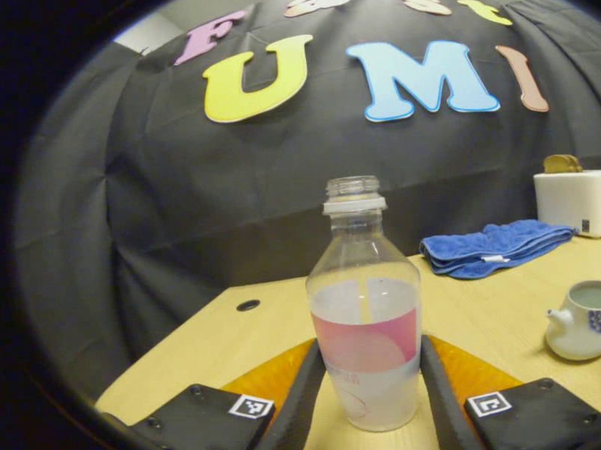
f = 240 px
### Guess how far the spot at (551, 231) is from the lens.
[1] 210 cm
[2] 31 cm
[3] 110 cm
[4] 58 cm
2

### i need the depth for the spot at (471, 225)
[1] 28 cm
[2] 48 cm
2

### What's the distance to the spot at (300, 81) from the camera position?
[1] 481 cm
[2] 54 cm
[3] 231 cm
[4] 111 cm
2

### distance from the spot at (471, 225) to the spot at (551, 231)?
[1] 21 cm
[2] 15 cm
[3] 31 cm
1

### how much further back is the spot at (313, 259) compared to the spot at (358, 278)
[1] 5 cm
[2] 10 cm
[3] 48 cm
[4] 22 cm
3

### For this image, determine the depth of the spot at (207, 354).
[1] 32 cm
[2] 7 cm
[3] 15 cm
1

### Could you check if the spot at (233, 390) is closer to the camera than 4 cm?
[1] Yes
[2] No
2

